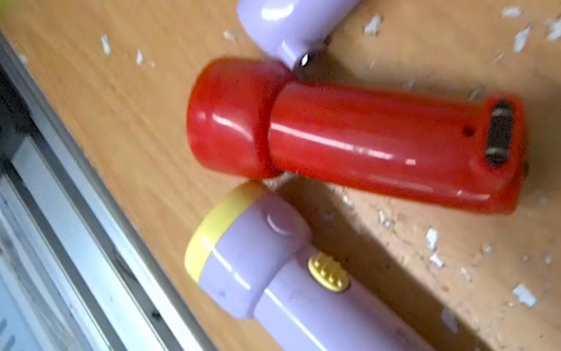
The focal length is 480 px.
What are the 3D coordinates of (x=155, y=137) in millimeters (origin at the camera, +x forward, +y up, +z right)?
(245, 19, -62)

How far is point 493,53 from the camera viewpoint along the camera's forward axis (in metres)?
0.168

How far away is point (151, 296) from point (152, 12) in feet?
0.440

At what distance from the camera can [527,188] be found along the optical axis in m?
0.167

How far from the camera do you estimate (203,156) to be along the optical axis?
0.193 meters

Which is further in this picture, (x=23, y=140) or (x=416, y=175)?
(x=23, y=140)

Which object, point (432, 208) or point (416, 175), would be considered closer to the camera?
point (416, 175)

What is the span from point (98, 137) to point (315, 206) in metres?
0.130

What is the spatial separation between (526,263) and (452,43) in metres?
0.079

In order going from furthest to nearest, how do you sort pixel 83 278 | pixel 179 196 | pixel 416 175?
pixel 83 278, pixel 179 196, pixel 416 175

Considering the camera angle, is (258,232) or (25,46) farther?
(25,46)

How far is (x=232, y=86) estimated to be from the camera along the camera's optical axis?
0.587ft

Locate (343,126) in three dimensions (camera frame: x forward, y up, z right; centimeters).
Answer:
(16.3, 1.6, 2.2)

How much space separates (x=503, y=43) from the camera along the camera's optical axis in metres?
0.167

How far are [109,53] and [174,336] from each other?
0.461ft

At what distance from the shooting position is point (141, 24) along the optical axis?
0.804 ft

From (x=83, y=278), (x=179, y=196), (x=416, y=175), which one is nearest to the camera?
(x=416, y=175)

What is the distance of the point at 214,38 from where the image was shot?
0.225 metres

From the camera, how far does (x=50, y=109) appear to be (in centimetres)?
27.9

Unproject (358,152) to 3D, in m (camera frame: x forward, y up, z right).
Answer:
(0.161, 0.008, 0.027)

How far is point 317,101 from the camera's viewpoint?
16.9 centimetres

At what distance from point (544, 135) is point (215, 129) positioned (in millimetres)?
119

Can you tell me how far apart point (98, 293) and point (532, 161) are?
0.223 meters
